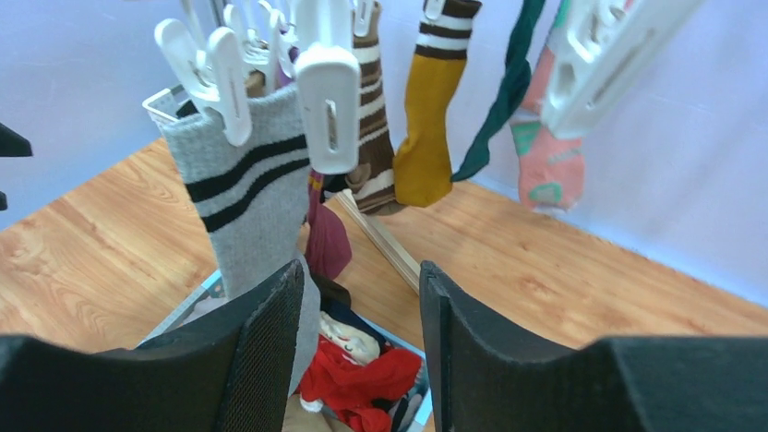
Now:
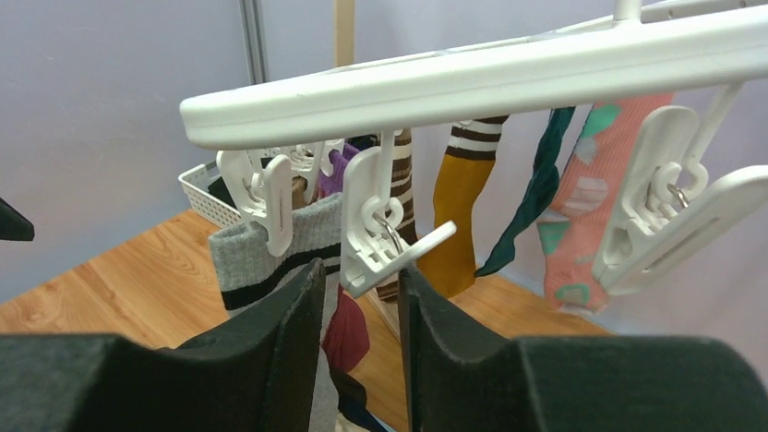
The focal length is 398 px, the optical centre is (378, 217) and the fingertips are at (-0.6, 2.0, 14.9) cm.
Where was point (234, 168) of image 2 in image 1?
[177, 48]
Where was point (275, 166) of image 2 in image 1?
[219, 40]
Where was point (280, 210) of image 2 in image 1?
[233, 93]
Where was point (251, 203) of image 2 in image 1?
[202, 88]
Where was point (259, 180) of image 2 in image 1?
[206, 60]
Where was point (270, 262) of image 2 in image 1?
[231, 152]
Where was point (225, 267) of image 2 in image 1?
[185, 157]
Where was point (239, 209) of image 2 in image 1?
[191, 97]
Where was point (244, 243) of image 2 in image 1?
[200, 131]
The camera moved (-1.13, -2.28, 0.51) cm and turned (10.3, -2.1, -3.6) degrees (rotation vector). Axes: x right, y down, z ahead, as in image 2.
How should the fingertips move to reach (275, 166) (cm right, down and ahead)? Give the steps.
Match in image 1: (219, 40)
Lens distortion: small
Without the rotation = (219, 40) rotated by (-10.3, 2.1, 3.6) degrees = (253, 114)
Disparity in y = 114 − 166 = -52 px
Pixels from centre = 114 − 217 = -103 px
Depth = (focal length × move down − pixels from centre × move ahead) ÷ disparity = (398 × (-2.28) − (-103) × 0.51) ÷ (-52) = (-907.44 − (-52.53)) ÷ (-52) = -854.91 ÷ (-52) = 16.4 cm
Right of the camera = (x − centre x) × depth ÷ focal length = (275 − 378) × 16.4 ÷ 398 = -4.2 cm
Down from the camera = (y − centre y) × depth ÷ focal length = (166 − 217) × 16.4 ÷ 398 = -2.1 cm
Offset = (right, down, depth) − fingertips = (-4.2, -2.1, 16.4) − (-0.6, 2.0, 14.9) = (-3.6, -4.1, 1.5) cm
Would the fingertips close on that exact spot? no
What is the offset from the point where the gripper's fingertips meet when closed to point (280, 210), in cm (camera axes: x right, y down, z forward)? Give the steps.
Match in image 1: (233, 93)
Lens distortion: small
Without the rotation = (233, 93) rotated by (-10.3, 2.1, 3.6) degrees = (260, 161)
Disparity in y = 161 − 210 = -49 px
Pixels from centre = 161 − 217 = -56 px
Depth = (focal length × move down − pixels from centre × move ahead) ÷ disparity = (398 × (-2.28) − (-56) × 0.51) ÷ (-49) = (-907.44 − (-28.56)) ÷ (-49) = -878.88 ÷ (-49) = 17.9 cm
Right of the camera = (x − centre x) × depth ÷ focal length = (280 − 378) × 17.9 ÷ 398 = -4.4 cm
Down from the camera = (y − centre y) × depth ÷ focal length = (210 − 217) × 17.9 ÷ 398 = -0.3 cm
Offset = (right, down, depth) − fingertips = (-4.4, -0.3, 17.9) − (-0.6, 2.0, 14.9) = (-3.8, -2.3, 3.0) cm
Would the fingertips close on that exact spot? no
